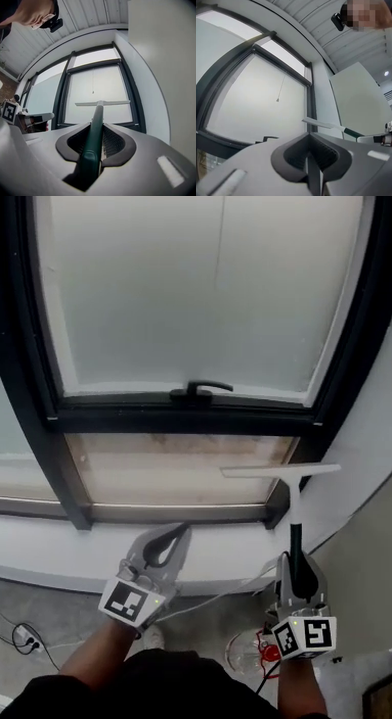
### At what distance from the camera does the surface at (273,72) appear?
Roughly 27.4 inches

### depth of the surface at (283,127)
Roughly 20.6 inches

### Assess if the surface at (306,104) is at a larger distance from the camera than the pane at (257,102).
Yes

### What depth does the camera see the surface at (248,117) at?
Roughly 16.0 inches

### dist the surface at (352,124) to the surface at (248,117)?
Roughly 29.0 inches

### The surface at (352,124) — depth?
Roughly 13.8 inches

